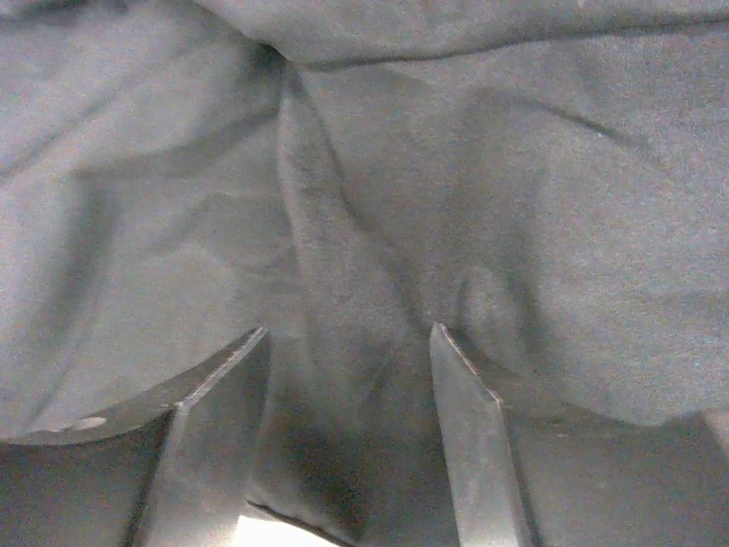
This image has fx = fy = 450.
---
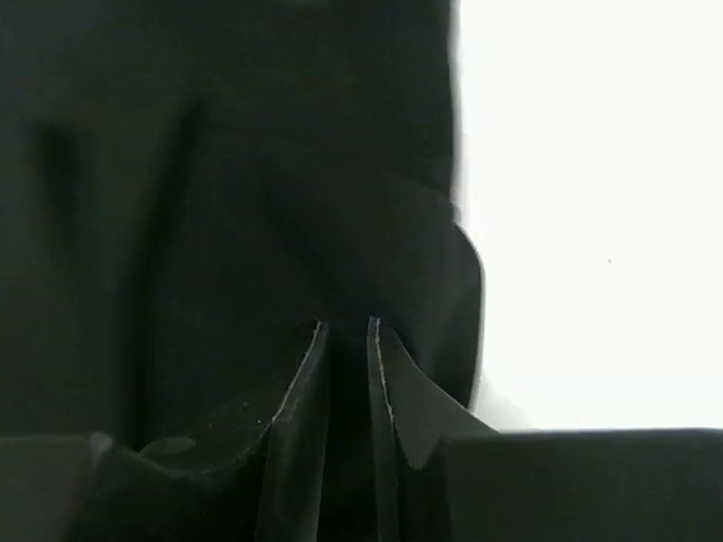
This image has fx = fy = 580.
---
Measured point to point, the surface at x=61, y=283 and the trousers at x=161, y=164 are 2 inches apart.
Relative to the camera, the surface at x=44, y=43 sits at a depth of 8 inches.
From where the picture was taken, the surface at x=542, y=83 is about 8 inches away.
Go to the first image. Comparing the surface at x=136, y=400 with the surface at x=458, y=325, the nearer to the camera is the surface at x=136, y=400.
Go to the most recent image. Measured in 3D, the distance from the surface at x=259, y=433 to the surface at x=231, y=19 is 6 inches.
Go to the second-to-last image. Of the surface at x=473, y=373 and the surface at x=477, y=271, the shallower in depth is the surface at x=473, y=373.
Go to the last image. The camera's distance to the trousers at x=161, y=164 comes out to 8 inches.
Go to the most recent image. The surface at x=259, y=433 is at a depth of 3 inches.
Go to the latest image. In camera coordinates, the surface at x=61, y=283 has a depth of 8 inches.
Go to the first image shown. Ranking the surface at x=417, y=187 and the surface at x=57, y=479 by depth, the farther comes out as the surface at x=417, y=187.
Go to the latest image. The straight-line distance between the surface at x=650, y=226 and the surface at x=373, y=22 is 5 inches.
